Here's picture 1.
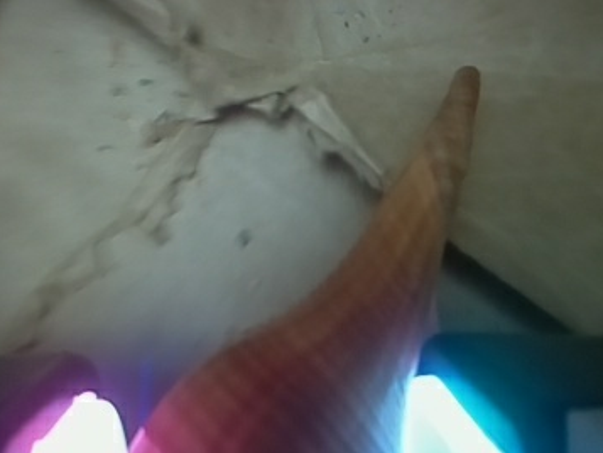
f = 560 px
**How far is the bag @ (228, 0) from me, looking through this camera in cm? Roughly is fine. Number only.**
8

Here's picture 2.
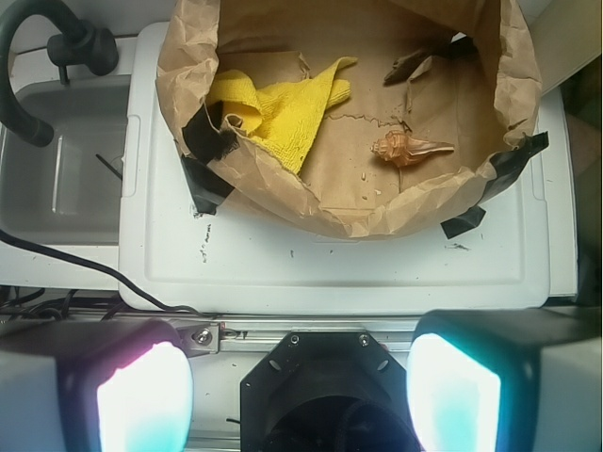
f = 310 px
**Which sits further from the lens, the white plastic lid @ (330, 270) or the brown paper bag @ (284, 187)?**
white plastic lid

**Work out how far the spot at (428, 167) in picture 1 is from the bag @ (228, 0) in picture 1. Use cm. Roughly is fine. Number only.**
4

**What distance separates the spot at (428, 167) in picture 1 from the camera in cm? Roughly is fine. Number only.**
9

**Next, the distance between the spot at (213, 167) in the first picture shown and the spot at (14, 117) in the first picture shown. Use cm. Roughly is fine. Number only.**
3

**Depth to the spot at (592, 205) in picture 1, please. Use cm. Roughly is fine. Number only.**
9

